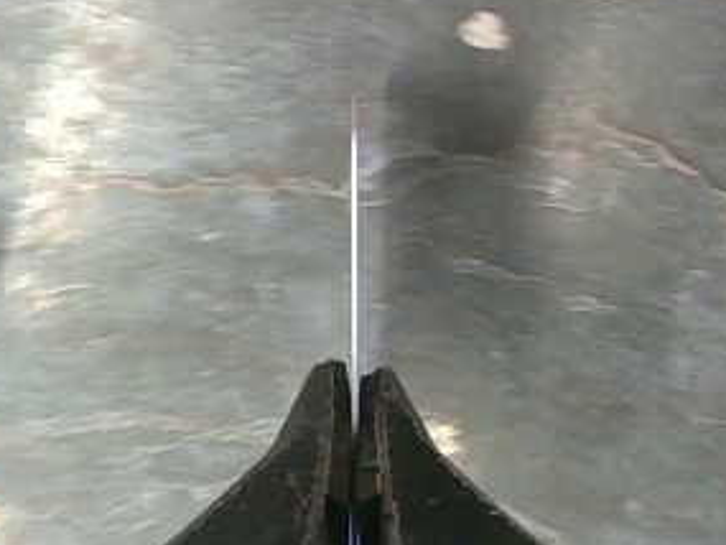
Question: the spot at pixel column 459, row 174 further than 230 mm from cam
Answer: no

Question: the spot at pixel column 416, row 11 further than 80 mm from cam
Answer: yes

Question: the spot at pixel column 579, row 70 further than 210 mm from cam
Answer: no

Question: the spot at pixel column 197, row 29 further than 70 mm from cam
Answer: yes

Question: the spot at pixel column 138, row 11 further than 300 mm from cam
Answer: no

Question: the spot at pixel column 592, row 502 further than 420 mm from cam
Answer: no

